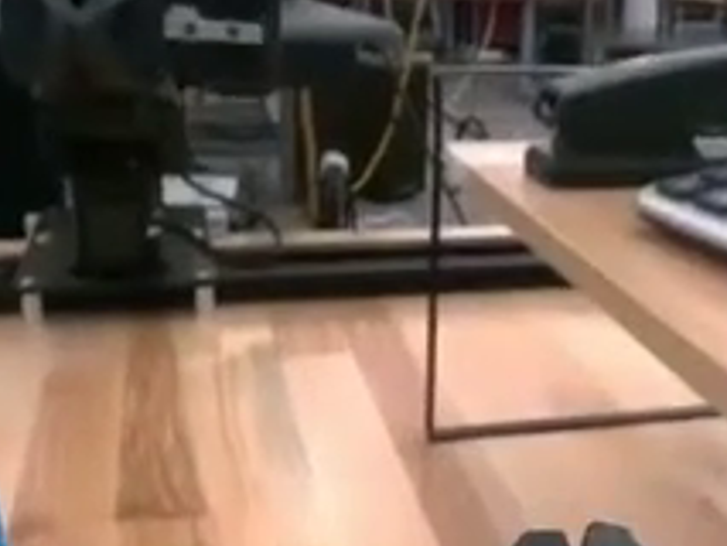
I need to know which is nearer the camera, point column 11, row 138 or point column 264, row 394.
point column 264, row 394
How far away does point column 127, row 363 sit from the point where this was shot, in meters? Digits only.
0.678
How far does point column 629, row 124 lie from the point of view of this shot, in meters? Digits only.
0.459
Can you tell if point column 87, row 271 is more than 0.37 m away from the camera?
Yes
